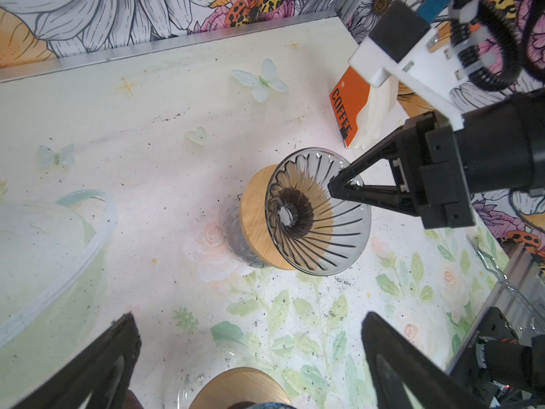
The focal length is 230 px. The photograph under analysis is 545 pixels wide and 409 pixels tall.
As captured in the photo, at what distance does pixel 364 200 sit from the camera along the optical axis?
0.227 metres

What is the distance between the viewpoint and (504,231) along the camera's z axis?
0.641 metres

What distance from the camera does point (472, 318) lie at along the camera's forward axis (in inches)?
19.34

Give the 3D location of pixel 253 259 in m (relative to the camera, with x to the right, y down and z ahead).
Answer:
(-0.031, 0.078, 0.352)

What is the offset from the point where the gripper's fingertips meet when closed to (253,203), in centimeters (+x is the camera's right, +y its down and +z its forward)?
(-1.3, -4.9, 16.1)

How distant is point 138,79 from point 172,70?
6.2 centimetres

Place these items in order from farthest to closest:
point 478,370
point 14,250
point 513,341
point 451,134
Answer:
point 513,341 > point 478,370 > point 14,250 > point 451,134

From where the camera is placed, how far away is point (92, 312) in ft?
0.849

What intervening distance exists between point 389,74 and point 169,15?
0.416 meters

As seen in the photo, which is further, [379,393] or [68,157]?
[68,157]

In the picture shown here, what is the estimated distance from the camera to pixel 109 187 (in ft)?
0.989

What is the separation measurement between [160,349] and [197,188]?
8.08 inches

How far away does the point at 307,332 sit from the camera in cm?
35.5

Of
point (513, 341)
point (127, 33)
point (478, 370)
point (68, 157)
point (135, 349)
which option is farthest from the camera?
point (513, 341)

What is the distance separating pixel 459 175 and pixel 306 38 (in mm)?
538

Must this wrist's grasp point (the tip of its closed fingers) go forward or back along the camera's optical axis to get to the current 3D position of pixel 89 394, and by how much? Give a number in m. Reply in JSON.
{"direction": "back", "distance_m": 0.031}

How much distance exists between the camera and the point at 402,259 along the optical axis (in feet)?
1.528

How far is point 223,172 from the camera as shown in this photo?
14.72 inches

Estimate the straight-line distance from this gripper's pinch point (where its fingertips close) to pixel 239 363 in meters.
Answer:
0.261

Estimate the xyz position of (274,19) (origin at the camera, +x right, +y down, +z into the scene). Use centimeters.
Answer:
(0.3, -42.6, 55.5)

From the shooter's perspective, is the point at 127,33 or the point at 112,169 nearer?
the point at 112,169

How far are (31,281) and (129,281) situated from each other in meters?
0.103

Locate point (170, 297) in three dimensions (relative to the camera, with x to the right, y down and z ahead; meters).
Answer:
(-0.136, 0.114, 0.296)

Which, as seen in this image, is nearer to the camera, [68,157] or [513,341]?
[68,157]

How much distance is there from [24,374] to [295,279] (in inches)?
13.15

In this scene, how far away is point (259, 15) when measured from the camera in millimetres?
523

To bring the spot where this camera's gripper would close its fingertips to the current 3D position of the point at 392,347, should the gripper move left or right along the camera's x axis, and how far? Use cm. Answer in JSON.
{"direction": "right", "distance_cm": 5.0}
